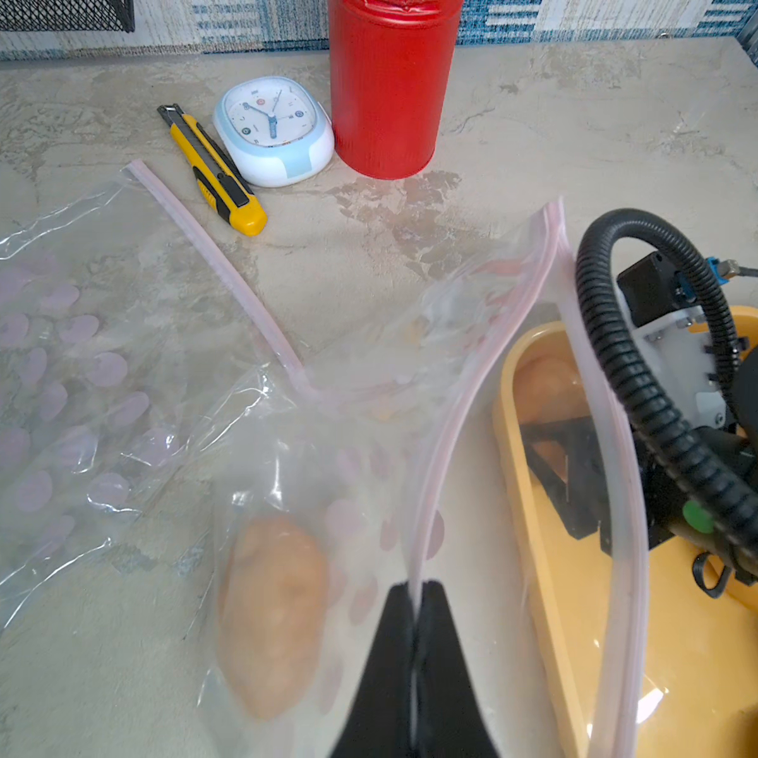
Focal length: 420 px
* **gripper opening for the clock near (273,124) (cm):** 9
